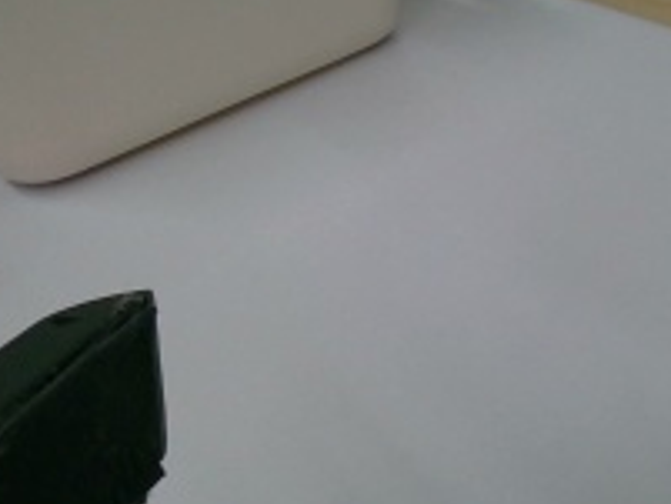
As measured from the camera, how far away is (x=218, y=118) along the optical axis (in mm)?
402

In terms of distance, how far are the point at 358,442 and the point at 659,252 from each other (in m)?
0.135

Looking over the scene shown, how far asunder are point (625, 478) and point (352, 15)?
30.2 cm

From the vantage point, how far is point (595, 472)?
199mm

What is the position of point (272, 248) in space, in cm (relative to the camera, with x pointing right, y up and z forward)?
(-2.5, 0.1, 30.7)

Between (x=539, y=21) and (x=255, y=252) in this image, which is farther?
(x=539, y=21)

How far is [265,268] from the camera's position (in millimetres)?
298

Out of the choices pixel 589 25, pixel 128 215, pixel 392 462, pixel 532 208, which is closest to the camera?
pixel 392 462

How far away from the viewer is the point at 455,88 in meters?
0.386

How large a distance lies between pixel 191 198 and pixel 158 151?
0.051 m

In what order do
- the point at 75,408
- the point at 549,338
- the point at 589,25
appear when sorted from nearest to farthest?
1. the point at 75,408
2. the point at 549,338
3. the point at 589,25

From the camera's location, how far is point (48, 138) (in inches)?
13.91

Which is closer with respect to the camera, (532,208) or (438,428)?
(438,428)

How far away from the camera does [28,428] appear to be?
0.067m

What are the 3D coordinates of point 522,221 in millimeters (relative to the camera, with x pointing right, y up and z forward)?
(77, 12, 291)

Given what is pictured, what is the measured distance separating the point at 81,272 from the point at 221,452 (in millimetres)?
121

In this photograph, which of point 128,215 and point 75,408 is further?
point 128,215

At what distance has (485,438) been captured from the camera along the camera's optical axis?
21.5 cm

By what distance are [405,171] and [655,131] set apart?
0.393 ft

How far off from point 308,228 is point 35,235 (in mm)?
124

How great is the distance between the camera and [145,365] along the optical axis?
0.085 meters

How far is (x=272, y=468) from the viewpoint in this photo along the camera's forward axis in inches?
8.83

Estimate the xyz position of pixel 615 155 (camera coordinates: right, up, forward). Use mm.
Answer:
(127, 44, 316)
